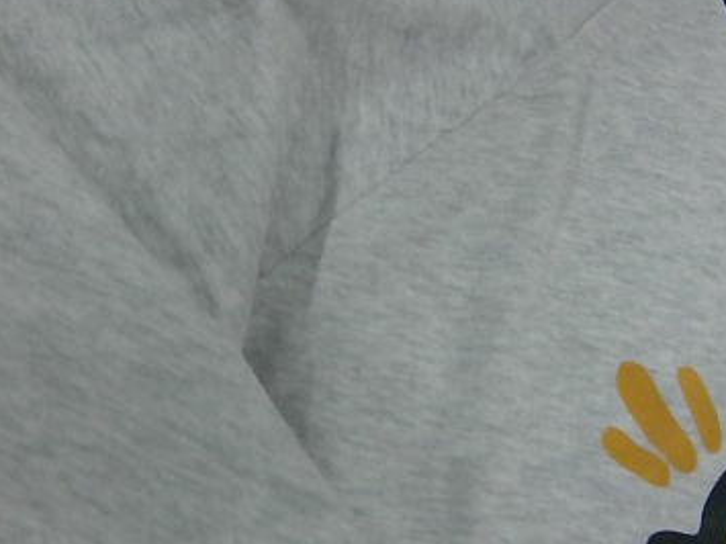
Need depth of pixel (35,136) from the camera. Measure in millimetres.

Around 213 mm.

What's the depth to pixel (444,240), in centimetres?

Around 24.8 cm.

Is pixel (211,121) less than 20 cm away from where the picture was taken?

No.

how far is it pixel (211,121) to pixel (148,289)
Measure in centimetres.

Around 5.1 cm.

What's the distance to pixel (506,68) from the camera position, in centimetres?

Around 26.6 cm.

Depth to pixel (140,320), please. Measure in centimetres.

Around 20.6 cm.

